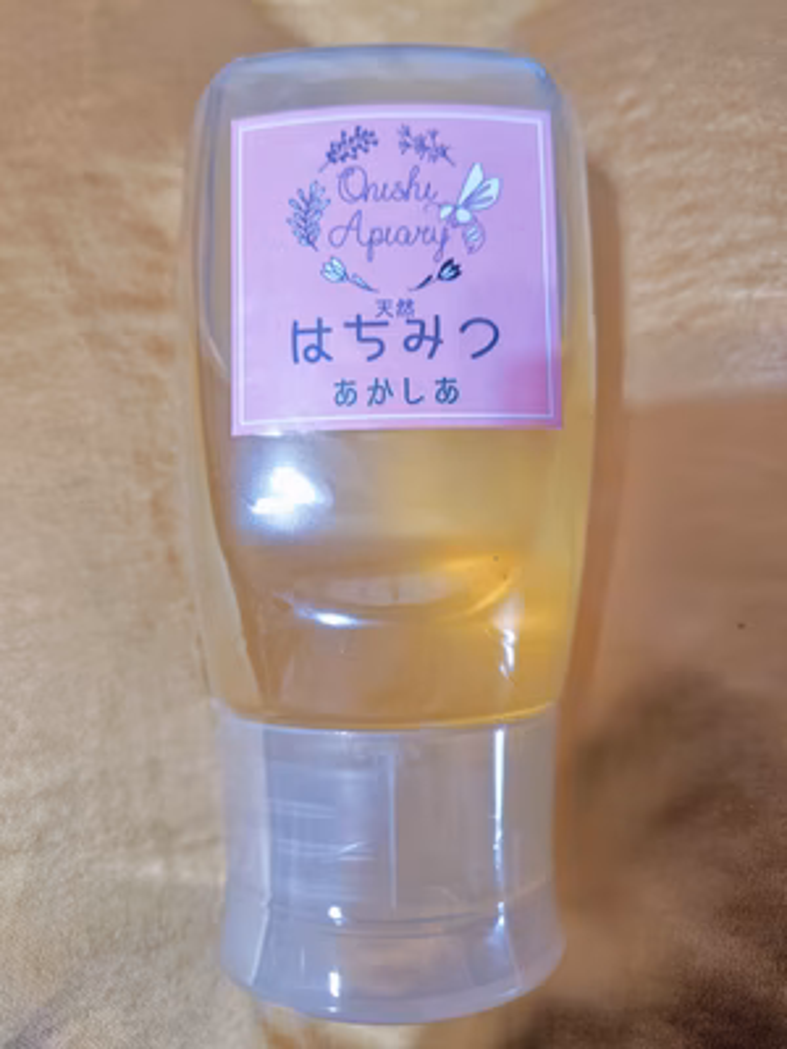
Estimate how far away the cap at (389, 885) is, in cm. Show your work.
Opposite edges: (225, 883), (555, 883)
True size: about 6.1 cm
Size in the image = 555 - 225 = 330 px
Focal length: about 700 px
Depth = focal length * true size / size in the image = 700 * 6.1 / 330 = 12.9 cm
